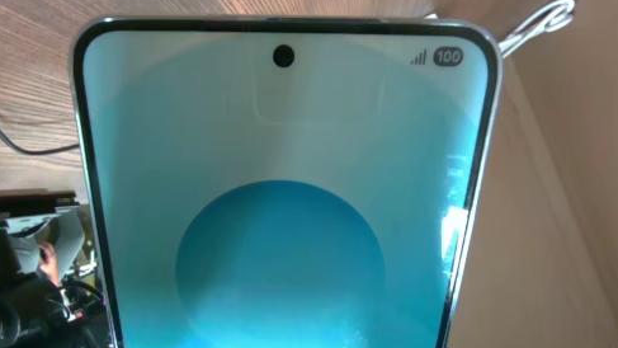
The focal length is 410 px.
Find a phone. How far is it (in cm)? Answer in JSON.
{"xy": [286, 133], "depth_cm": 7.1}
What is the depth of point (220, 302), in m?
0.083
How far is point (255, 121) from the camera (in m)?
0.070
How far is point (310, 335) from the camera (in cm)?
8.5
